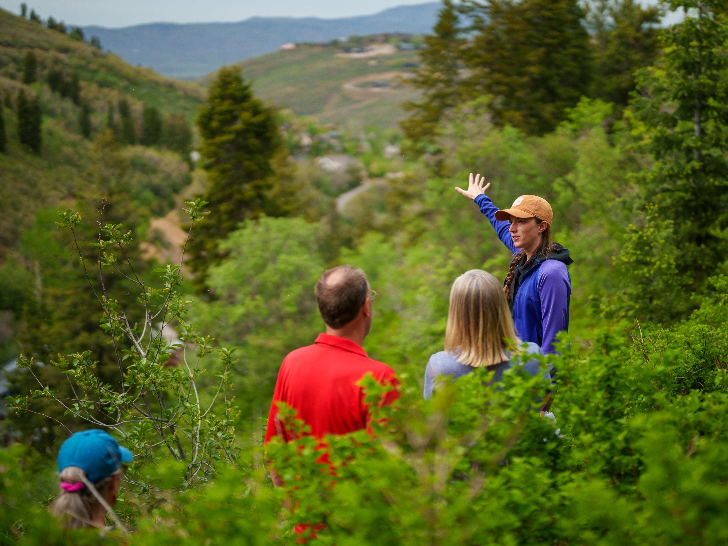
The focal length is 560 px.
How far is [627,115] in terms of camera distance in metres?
15.4

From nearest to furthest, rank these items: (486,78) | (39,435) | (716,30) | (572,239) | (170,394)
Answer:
(170,394)
(716,30)
(572,239)
(39,435)
(486,78)

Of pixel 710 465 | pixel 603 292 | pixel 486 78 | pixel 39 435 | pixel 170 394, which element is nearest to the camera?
pixel 710 465

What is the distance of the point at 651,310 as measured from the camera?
8.37 meters

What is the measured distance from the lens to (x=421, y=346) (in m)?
21.2

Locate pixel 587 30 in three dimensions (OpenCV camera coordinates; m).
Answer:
(16.32, -17.70, 40.96)

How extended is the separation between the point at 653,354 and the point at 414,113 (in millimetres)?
31967

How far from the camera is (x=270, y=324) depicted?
2499 centimetres

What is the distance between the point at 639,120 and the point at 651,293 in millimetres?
2993

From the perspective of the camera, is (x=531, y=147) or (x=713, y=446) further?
(x=531, y=147)

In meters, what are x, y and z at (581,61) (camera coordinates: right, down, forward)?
(13.76, -13.34, 35.47)

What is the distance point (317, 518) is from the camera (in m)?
2.19

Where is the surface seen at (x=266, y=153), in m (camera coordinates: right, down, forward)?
(-5.62, -6.87, 32.28)

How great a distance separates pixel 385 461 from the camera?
6.37ft

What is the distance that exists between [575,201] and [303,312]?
13.5 meters

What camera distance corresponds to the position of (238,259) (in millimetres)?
25916

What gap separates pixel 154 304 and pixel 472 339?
9.26 ft

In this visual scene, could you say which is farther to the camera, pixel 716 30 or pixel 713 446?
pixel 716 30

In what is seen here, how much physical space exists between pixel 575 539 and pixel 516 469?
36 centimetres

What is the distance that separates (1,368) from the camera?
47.4m

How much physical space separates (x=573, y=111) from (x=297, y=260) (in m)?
18.1

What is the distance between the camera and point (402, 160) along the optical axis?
4427cm

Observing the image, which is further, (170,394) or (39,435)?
(39,435)
